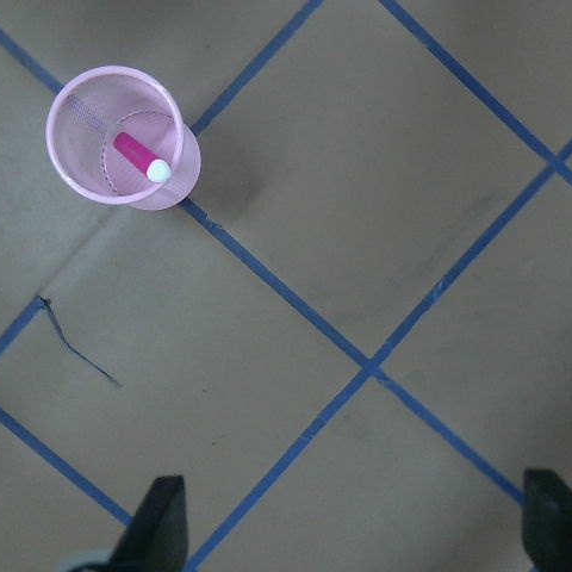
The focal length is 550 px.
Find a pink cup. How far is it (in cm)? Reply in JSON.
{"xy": [107, 101], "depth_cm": 39.9}
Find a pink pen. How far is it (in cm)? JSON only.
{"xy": [157, 172], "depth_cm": 35.1}
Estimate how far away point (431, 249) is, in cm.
47.7
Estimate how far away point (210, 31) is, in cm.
45.7
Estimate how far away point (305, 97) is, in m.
0.464
